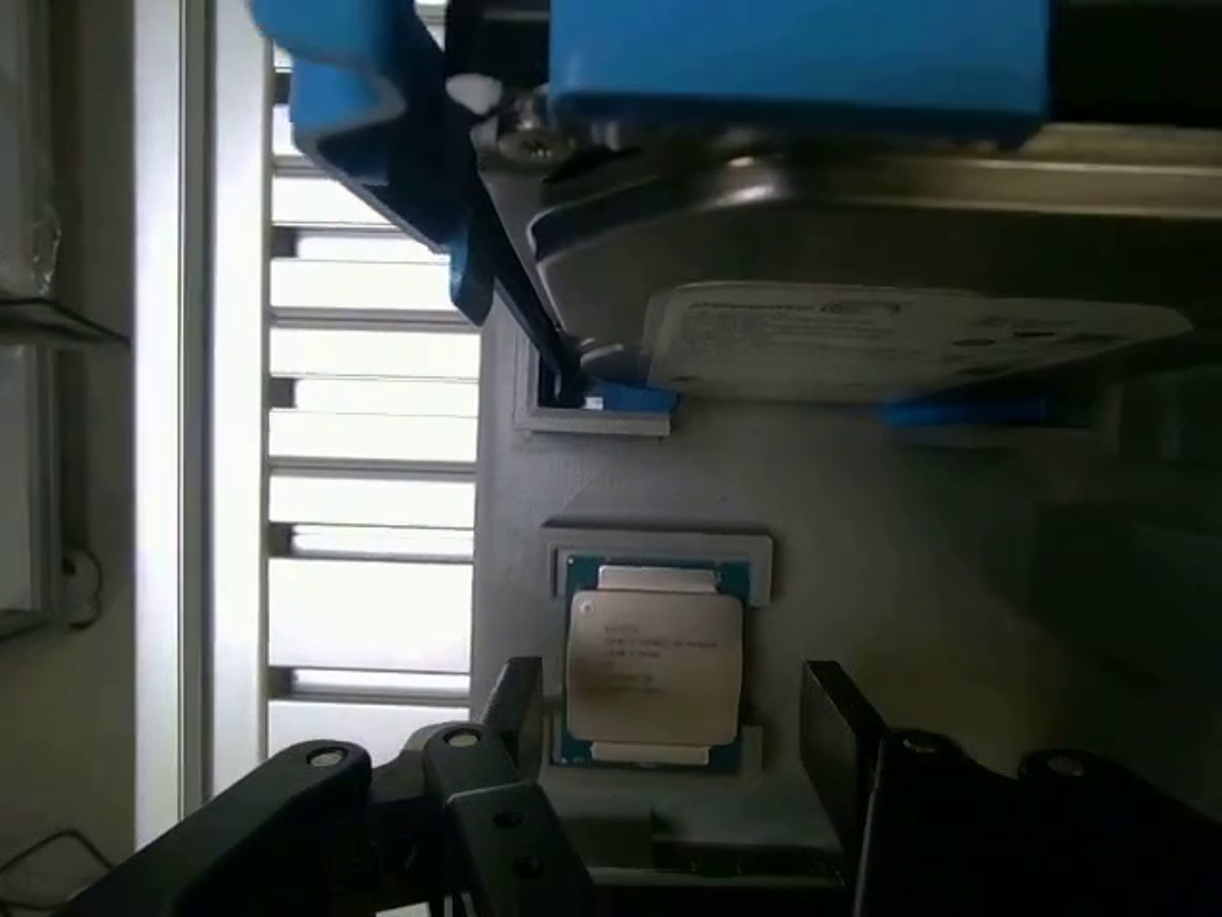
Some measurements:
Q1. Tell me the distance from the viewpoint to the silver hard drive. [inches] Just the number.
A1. 2.6

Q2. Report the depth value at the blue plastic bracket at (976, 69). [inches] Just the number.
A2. 1.5

